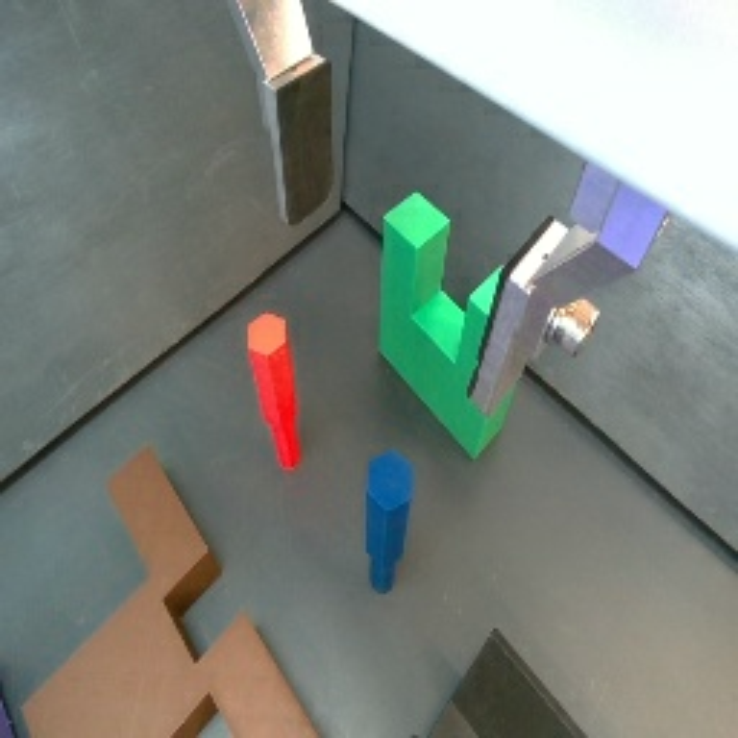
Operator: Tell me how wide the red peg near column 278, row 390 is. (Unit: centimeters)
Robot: approximately 2.1 centimeters
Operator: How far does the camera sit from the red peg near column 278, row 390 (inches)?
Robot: approximately 9.9 inches
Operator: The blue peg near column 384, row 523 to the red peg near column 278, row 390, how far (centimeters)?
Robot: approximately 8.7 centimeters
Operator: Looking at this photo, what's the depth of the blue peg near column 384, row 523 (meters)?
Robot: approximately 0.201 meters
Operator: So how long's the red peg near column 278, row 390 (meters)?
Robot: approximately 0.098 meters
